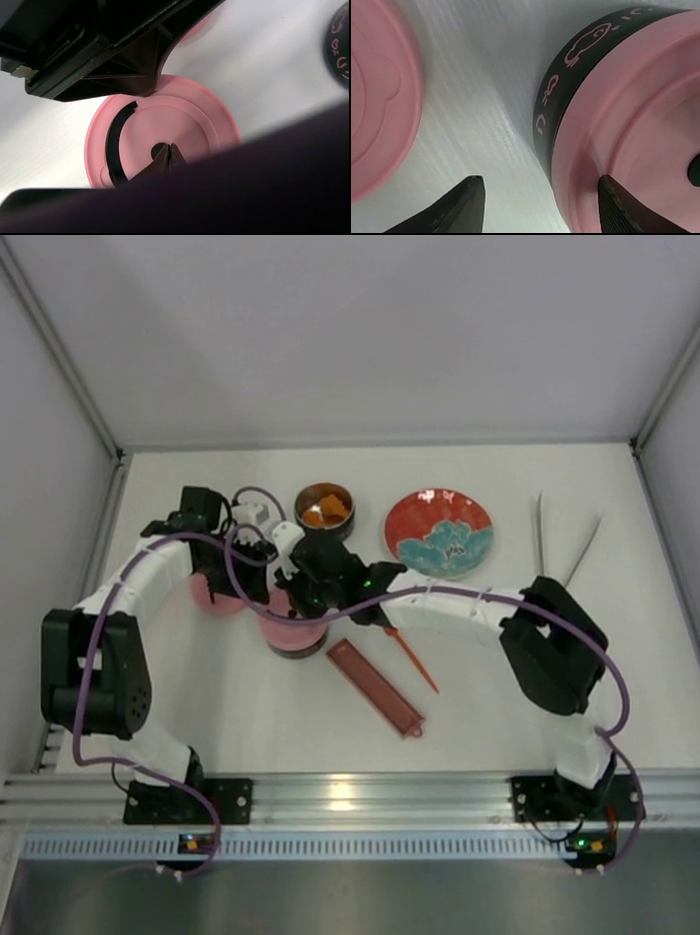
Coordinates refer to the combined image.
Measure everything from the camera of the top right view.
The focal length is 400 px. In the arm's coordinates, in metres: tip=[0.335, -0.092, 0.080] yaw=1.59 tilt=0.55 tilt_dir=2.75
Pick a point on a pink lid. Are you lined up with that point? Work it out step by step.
Pink lid: at (691, 109)
Spot straight below the gripper: (507, 126)
Error right in the image ≈ 0.058 m
Error up in the image ≈ 0.027 m
Image right, in the arm's axes = (cos(yaw), sin(yaw)) = (cos(1.59), sin(1.59)) = (-0.019, 1.000)
Image up, in the arm's axes = (-sin(yaw), cos(yaw)) = (-1.000, -0.019)
Move = error right * image right + error up * image up = 0.058 * (-0.019, 1.000) + 0.027 * (-1.000, -0.019) = (-0.028, 0.057) m
New position = tip + move = (0.335, -0.092) + (-0.028, 0.057) = (0.307, -0.035) m
Length of the move = sqrt((-0.028)^2 + 0.057^2) = 0.064 m
Lined up (within 0.02 m)? 0.064 >= 0.02, so no
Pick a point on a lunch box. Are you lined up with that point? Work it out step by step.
Lunch box: at (582, 69)
Spot straight below the gripper: (507, 126)
Error right in the image ≈ 0.024 m
Error up in the image ≈ 0.039 m
Image right, in the arm's axes = (cos(yaw), sin(yaw)) = (cos(1.59), sin(1.59)) = (-0.019, 1.000)
Image up, in the arm's axes = (-sin(yaw), cos(yaw)) = (-1.000, -0.019)
Move = error right * image right + error up * image up = 0.024 * (-0.019, 1.000) + 0.039 * (-1.000, -0.019) = (-0.039, 0.023) m
New position = tip + move = (0.335, -0.092) + (-0.039, 0.023) = (0.296, -0.069) m
Length of the move = sqrt((-0.039)^2 + 0.023^2) = 0.045 m
Lined up (within 0.02 m)? 0.045 >= 0.02, so no
